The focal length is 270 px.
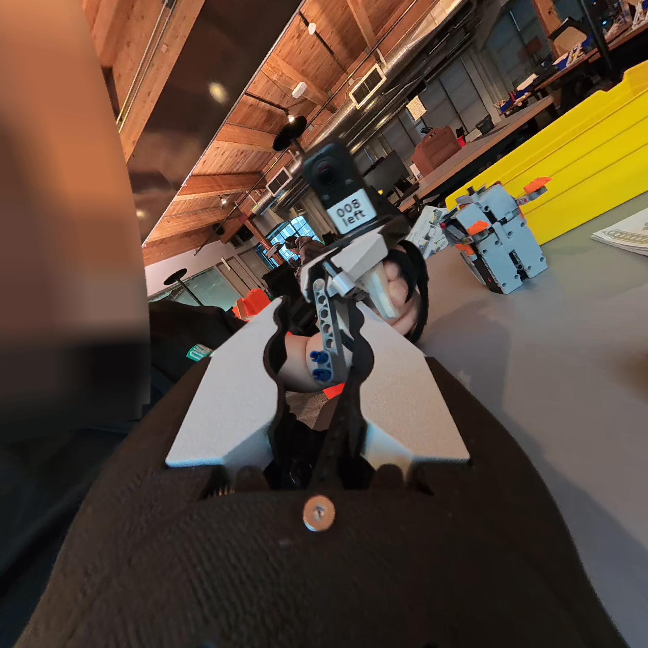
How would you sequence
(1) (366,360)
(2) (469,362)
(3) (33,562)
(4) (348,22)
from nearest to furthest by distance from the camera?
(1) (366,360), (3) (33,562), (2) (469,362), (4) (348,22)

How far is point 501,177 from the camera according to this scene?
49.3 centimetres

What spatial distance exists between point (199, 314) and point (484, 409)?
41.9cm

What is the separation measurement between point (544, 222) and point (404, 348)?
0.38m

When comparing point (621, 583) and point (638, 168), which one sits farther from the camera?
point (638, 168)

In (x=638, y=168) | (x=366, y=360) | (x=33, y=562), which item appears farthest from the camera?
(x=638, y=168)

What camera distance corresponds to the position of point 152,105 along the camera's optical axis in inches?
107.82

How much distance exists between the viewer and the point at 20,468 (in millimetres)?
193

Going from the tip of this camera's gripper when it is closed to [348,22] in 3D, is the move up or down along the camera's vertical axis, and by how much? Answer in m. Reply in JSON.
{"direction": "up", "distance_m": 4.962}

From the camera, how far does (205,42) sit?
2368mm

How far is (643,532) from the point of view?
0.12 metres

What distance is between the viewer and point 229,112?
2630 mm

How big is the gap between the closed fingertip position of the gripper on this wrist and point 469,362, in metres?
0.20

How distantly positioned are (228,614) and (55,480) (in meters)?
0.25

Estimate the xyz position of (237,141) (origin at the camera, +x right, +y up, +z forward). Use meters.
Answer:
(-1.473, 3.115, 4.643)

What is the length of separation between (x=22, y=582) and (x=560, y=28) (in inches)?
194.90

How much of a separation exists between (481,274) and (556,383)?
7.33 inches

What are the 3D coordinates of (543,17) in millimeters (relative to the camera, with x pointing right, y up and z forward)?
(3385, 4727, 4191)

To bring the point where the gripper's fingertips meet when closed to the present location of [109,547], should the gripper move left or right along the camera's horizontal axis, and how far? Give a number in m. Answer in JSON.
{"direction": "left", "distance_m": 0.037}

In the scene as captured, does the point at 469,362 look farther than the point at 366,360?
Yes

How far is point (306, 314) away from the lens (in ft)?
8.84

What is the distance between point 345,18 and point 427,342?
249.66 inches

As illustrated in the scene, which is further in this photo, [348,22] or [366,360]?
[348,22]

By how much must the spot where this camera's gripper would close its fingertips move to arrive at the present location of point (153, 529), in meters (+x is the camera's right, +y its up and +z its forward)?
(-0.030, -0.052, -0.102)

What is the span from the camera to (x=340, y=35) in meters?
4.66

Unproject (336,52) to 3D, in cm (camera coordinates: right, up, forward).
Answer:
(23.7, 495.0, 496.2)

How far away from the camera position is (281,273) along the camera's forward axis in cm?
248.4
